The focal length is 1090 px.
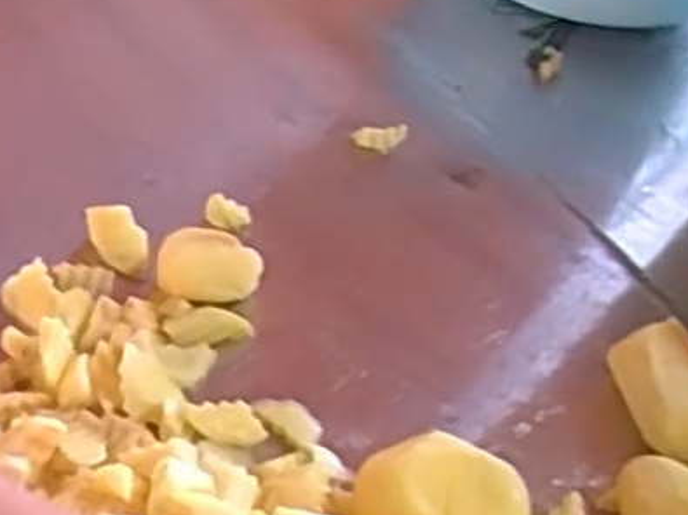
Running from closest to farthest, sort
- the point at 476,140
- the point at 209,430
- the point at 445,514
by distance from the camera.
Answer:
the point at 445,514 → the point at 209,430 → the point at 476,140

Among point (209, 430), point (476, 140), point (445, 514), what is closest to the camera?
point (445, 514)

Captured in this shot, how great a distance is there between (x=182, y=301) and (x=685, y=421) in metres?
0.23

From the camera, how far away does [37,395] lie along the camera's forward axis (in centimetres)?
47.1

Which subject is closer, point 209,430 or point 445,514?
point 445,514

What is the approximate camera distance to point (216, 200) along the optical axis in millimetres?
562

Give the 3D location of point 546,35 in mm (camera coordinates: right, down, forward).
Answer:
(137, -150, 729)

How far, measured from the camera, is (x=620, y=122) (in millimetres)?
699

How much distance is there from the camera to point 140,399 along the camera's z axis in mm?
467

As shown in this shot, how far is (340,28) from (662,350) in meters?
0.82

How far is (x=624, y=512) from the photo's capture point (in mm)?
447

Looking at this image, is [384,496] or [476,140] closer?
[384,496]

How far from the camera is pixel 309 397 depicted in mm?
501

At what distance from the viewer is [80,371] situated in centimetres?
47.7

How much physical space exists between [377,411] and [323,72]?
86.4cm

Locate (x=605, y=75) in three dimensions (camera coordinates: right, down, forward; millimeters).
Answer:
(171, -119, 706)

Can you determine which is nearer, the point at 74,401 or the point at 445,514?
the point at 445,514

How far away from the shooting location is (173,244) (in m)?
0.54

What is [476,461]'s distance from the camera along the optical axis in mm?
431

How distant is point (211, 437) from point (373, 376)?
86mm

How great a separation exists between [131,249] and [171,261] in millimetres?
22

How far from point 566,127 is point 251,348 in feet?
0.99

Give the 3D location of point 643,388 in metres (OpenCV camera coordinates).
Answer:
(0.132, 0.058, 0.486)
